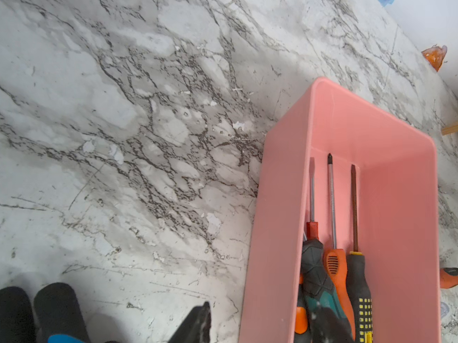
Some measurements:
My fingers reach the salmon-pink storage box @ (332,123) once I move 67 mm right, 38 mm up and 154 mm forward.
